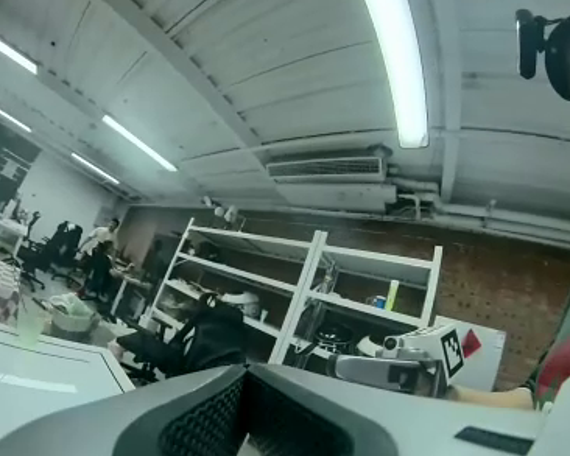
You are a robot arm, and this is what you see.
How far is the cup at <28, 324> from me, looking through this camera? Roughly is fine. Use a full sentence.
Seen from the camera, the cup at <28, 324> lies at a depth of 0.4 metres.
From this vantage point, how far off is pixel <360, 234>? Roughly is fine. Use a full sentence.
Pixel <360, 234> appears at a camera distance of 2.8 metres.
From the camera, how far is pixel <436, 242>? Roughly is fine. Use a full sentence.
Pixel <436, 242> lies at roughly 2.4 metres from the camera.
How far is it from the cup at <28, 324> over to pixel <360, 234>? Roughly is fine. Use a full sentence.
Going straight from the cup at <28, 324> to pixel <360, 234> covers 2.9 metres.
